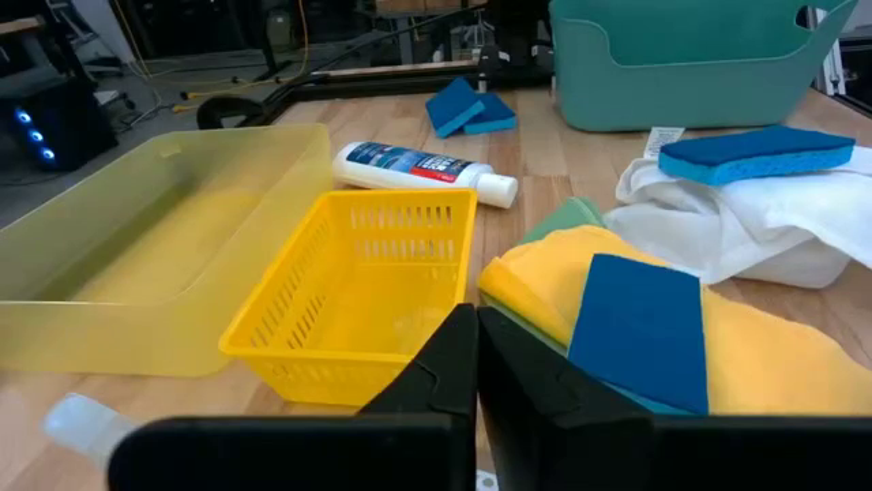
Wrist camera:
What's the lateral misalignment of the white bottle at (376, 165) relative to the jaws? Tell me briefly.
70 mm left or so.
Need the left-right offset of the white cloth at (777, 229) wrt the fingertips. Tell me briefly.
191 mm right.
Would the hand remain short of the white bottle at (376, 165) following a 200 mm forward move along its axis? Answer yes or no.
Yes
From the tips of the fingers, how far forward along the approach axis is the white cloth? Tell me briefly.
Something like 154 mm.
